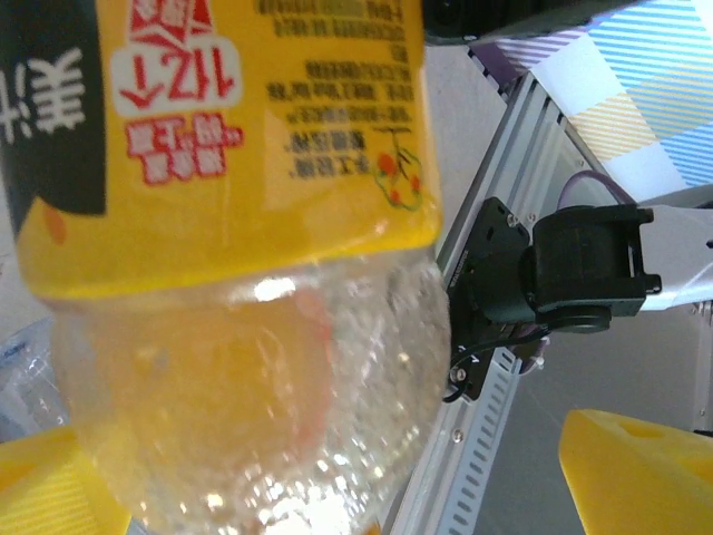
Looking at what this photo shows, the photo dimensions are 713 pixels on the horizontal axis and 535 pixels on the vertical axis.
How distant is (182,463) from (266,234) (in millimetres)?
37

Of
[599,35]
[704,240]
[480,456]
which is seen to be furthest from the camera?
[599,35]

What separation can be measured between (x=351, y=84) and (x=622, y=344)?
24.07 inches

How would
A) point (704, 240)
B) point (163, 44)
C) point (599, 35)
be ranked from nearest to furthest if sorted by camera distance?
point (163, 44), point (704, 240), point (599, 35)

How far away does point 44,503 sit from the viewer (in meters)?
0.063

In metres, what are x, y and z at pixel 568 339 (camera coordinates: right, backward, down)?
(0.245, -0.487, 0.079)

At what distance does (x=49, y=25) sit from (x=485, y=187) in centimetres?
44.3

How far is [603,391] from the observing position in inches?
20.01

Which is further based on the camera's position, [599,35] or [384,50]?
[599,35]

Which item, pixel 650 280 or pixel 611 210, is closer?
pixel 650 280

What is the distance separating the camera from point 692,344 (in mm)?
672

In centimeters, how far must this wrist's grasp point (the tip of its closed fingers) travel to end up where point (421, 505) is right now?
29.4

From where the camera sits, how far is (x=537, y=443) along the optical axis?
1.405 feet

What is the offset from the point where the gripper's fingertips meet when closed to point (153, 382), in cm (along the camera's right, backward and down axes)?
(-2.9, 3.1, -1.9)

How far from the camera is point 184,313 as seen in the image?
60 mm

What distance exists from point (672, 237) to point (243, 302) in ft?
1.019

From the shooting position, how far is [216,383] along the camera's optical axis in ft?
0.204

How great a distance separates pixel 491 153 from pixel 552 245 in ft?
0.654

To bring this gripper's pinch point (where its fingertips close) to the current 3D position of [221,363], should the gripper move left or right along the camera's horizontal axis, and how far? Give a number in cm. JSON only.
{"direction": "left", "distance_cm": 1.9}

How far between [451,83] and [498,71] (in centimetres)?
14.0

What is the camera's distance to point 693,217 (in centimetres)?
27.7

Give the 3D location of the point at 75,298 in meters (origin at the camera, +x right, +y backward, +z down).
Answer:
(-0.037, -0.059, 0.004)

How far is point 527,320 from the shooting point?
36.4 cm

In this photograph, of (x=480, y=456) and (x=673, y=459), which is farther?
(x=480, y=456)

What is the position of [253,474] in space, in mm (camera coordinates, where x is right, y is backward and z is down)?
(-15, -66, 31)

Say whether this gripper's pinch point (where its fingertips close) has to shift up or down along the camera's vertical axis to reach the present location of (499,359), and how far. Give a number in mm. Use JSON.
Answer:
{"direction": "down", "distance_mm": 52}

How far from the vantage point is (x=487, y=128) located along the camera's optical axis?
1.572 ft
